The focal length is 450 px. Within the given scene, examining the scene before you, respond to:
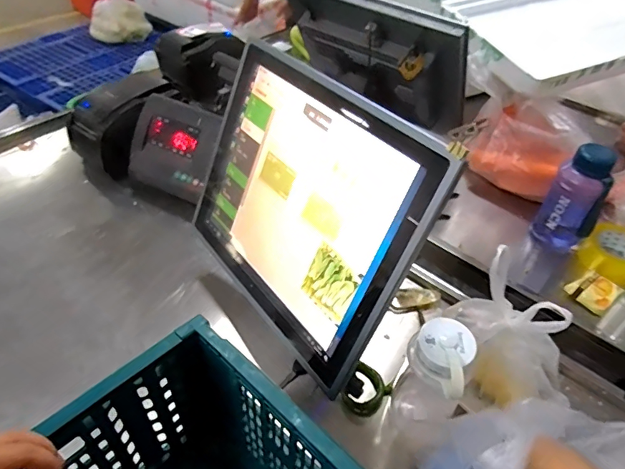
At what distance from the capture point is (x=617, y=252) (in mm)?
865

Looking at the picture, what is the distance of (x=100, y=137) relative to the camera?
0.952 metres

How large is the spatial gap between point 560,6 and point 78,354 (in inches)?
51.33

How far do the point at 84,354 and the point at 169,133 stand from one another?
1.447 ft

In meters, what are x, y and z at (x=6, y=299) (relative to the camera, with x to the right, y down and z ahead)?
(-0.523, 0.112, 0.794)

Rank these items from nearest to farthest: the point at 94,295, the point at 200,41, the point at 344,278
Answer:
the point at 344,278 < the point at 94,295 < the point at 200,41

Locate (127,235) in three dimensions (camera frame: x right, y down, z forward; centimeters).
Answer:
(-35.4, 0.1, 87.9)

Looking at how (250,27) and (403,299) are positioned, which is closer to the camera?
(403,299)

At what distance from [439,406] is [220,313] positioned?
1.290 ft

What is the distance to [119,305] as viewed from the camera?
0.775 metres

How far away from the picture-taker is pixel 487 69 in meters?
0.936

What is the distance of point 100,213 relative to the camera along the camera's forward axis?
92.1cm

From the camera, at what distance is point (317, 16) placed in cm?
90.7

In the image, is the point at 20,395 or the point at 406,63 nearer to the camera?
the point at 20,395

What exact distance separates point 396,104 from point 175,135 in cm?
45.5

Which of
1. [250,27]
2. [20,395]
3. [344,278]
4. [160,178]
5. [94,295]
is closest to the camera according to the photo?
[344,278]

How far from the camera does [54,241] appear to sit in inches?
34.03

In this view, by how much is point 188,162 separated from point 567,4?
1.003 meters

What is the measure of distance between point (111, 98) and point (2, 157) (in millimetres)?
321

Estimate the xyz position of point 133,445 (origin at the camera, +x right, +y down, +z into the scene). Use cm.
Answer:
(-19.4, 23.0, 49.7)

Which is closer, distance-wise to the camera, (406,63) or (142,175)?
(406,63)

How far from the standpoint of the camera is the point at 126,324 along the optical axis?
76.8 cm

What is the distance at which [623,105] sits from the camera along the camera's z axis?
2059 millimetres
